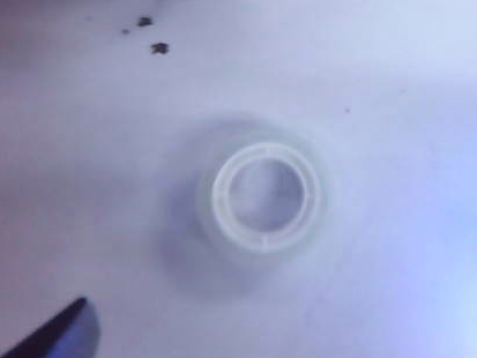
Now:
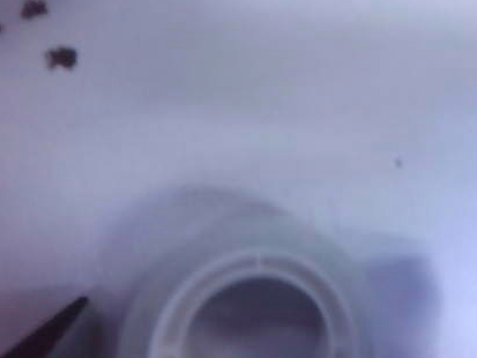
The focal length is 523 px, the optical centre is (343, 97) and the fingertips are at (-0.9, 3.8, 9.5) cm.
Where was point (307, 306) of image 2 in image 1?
[294, 176]
